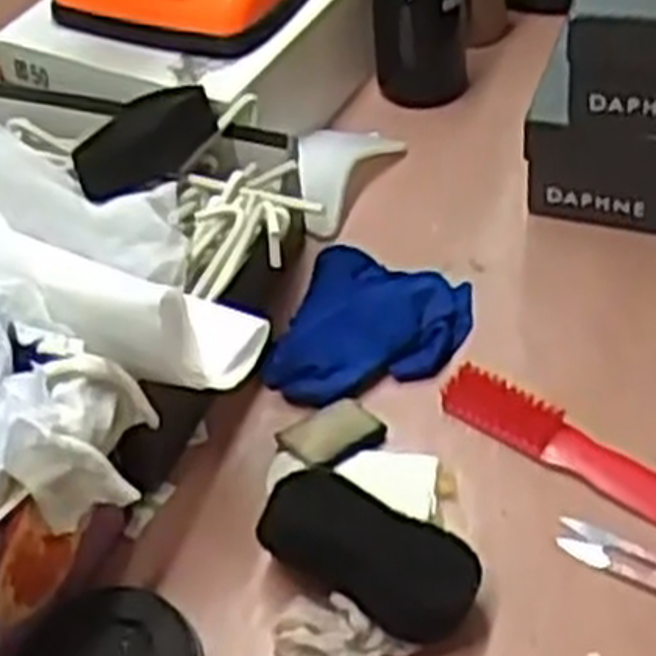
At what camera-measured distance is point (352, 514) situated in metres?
0.718

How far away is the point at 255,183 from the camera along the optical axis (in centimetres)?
84.5

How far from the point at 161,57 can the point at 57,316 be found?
30.7 centimetres

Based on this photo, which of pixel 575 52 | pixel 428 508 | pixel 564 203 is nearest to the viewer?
pixel 428 508

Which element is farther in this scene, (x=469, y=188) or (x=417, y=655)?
(x=469, y=188)

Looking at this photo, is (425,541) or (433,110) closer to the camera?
(425,541)

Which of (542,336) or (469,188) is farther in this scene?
(469,188)

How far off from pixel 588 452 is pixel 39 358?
0.342m

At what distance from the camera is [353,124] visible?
1041 millimetres

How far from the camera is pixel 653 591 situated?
715 millimetres

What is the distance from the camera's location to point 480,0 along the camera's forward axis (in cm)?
116.4

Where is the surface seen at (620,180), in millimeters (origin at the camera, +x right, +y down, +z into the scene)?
(216, -108, 898)

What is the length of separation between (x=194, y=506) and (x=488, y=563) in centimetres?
18.8

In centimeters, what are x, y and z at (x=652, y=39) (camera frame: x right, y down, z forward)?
(21.8, -19.4, 81.2)

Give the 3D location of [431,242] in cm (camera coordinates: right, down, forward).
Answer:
(7.7, -6.3, 91.6)

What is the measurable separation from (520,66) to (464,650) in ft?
1.841

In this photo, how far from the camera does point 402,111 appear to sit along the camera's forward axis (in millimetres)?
1045

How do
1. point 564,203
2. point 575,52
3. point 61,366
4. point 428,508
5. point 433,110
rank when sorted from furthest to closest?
point 433,110, point 564,203, point 575,52, point 428,508, point 61,366

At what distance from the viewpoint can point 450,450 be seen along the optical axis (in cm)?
79.1

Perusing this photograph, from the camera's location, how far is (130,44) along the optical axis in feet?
3.061

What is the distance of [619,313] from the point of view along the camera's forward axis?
872 millimetres

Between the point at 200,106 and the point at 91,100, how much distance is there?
109 millimetres
